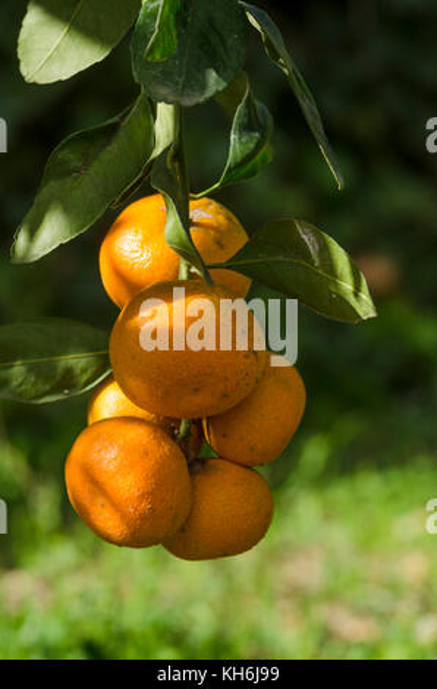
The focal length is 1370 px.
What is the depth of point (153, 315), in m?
0.537
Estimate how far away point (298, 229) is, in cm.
57.6
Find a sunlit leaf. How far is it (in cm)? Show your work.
Position in the image: (305, 270)
Edges: (250, 239), (374, 308)
Apparent size = √((374 - 250)² + (308 - 239)²) = 142 px
True size ≈ 6.0 cm
Depth = focal length × true size / apparent size = 1370 × 6.0 / 142 = 57.9 cm
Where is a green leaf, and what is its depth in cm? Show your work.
Position in the image: (85, 181)
Edges: (13, 260), (150, 106)
Apparent size = √((150 - 13)² + (260 - 106)²) = 206 px
True size ≈ 8.6 cm
Depth = focal length × true size / apparent size = 1370 × 8.6 / 206 = 57.2 cm
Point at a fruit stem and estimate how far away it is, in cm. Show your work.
Position in the image: (184, 188)
Edges: (176, 103), (188, 277)
Apparent size = √((188 - 176)² + (277 - 103)²) = 174 px
True size ≈ 7.4 cm
Depth = focal length × true size / apparent size = 1370 × 7.4 / 174 = 58.3 cm
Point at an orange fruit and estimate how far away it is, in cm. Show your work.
Position in the image: (181, 361)
Edges: (112, 332), (261, 371)
Apparent size = √((261 - 112)² + (371 - 332)²) = 154 px
True size ≈ 6.2 cm
Depth = focal length × true size / apparent size = 1370 × 6.2 / 154 = 55.2 cm
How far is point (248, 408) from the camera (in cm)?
57.9
